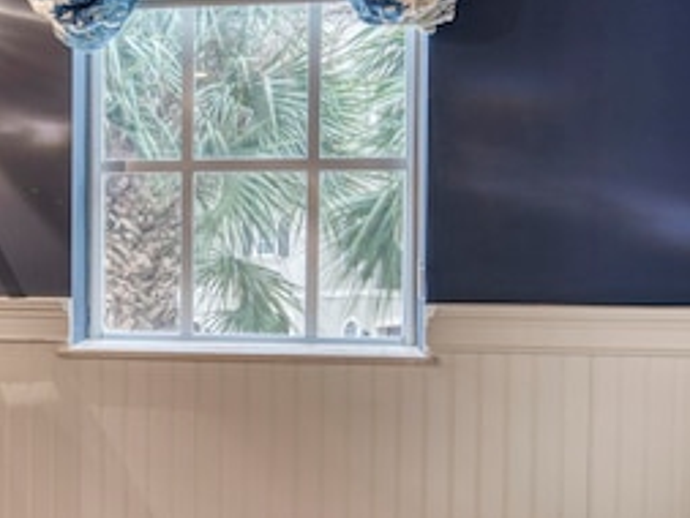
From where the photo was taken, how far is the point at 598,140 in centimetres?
168

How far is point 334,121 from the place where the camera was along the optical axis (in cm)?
174

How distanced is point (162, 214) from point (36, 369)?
439 mm

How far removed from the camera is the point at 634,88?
1.68 m

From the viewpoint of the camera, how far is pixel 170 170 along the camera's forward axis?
1.70 meters

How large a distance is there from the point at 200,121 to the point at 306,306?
473 mm

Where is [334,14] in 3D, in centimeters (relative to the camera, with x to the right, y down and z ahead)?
(-4, -53, 172)

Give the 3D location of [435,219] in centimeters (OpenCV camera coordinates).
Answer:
(16, -8, 165)

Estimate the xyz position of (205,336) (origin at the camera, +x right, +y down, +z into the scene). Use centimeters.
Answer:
(-32, 17, 172)

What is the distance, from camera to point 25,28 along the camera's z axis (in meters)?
1.56

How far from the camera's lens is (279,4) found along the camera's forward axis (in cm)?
170

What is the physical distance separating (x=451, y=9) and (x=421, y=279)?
53cm

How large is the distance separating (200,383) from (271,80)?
677mm

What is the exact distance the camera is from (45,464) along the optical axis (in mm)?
1585

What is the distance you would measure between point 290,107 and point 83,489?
0.94 m

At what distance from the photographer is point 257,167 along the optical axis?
172 cm

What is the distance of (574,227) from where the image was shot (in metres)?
1.67

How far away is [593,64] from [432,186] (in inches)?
15.2
